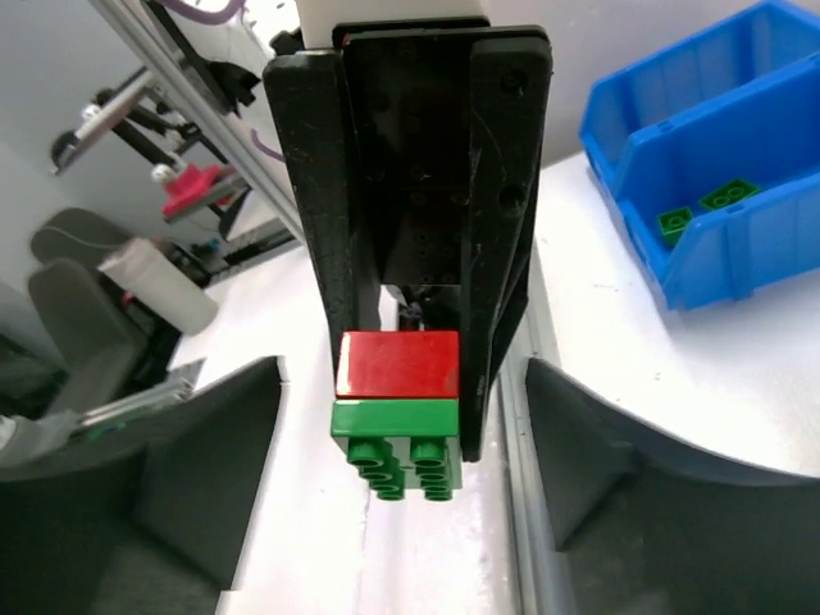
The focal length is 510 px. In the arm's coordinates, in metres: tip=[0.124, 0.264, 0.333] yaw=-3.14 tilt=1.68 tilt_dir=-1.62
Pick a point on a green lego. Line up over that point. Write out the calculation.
Green lego: at (402, 447)
Going straight down, the gripper lands at: (401, 368)
Offset right in the image ≈ 0.002 m
Offset up in the image ≈ -0.027 m
Image right, in the arm's axes = (cos(yaw), sin(yaw)) = (cos(-3.14), sin(-3.14)) = (-1.000, -0.002)
Image up, in the arm's axes = (-sin(yaw), cos(yaw)) = (0.002, -1.000)
Move = offset right × image right + offset up × image up = 0.002 × (-1.000, -0.002) + (-0.027) × (0.002, -1.000) = (-0.002, 0.027) m
Target = tip + move = (0.124, 0.264) + (-0.002, 0.027) = (0.122, 0.291) m
Length of the move = √((-0.002)² + 0.027²) = 0.027 m
Lined up to begin with (within 0.02 m)? 0.027 ≥ 0.02, so no
